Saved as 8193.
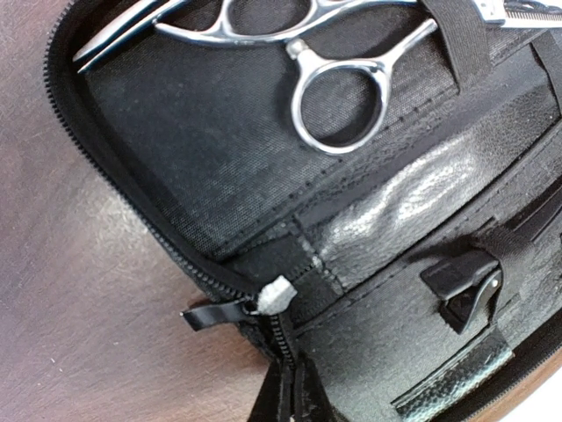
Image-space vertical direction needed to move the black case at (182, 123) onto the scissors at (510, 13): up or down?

up

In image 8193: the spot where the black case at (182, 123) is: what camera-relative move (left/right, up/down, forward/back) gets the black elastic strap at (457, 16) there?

left 7.7 cm, down 3.4 cm and forward 0.9 cm

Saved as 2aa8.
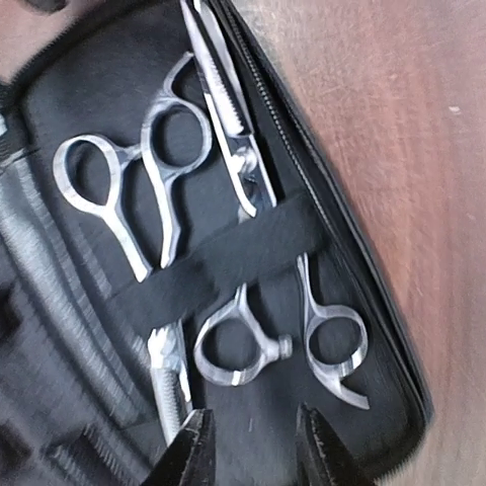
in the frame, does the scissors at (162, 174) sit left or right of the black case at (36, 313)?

right

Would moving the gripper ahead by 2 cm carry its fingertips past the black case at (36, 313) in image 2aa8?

no

